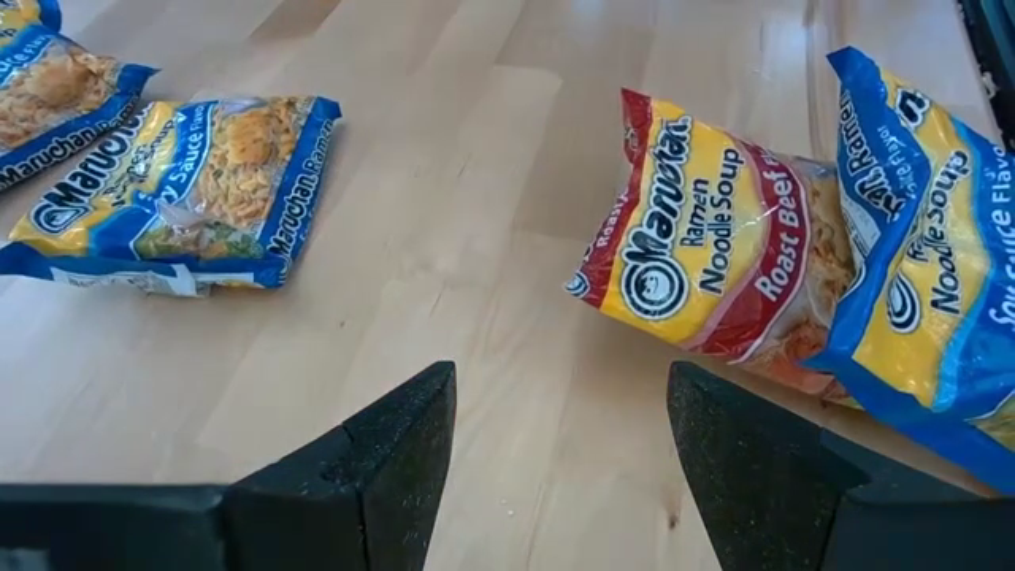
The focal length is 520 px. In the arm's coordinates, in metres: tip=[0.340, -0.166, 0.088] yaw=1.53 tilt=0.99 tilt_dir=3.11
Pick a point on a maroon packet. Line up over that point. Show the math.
Maroon packet: at (716, 252)
Where the gripper would land: (544, 497)
Gap right in the picture: about 0.062 m
Gap up in the picture: about 0.070 m
Picture right, in the arm's axes = (cos(yaw), sin(yaw)) = (cos(1.53), sin(1.53)) = (0.041, 0.999)
Picture up, in the arm's axes = (-sin(yaw), cos(yaw)) = (-0.999, 0.041)
Move = gap right * picture right + gap up * picture up = 0.062 * (0.041, 0.999) + 0.070 * (-0.999, 0.041) = (-0.067, 0.065) m
Goal = tip + move = (0.340, -0.166) + (-0.067, 0.065) = (0.273, -0.101) m
Distance to move = sqrt((-0.067)^2 + 0.065^2) = 0.093 m
Lined up to begin with (within 0.02 m)? 0.093 >= 0.02, so no
